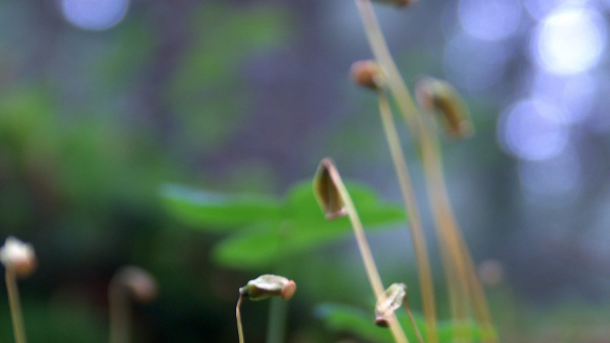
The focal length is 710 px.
the blurred green leaf at <270, 220>-the drooping capsule at <445, 105> closer to camera	drooping capsule
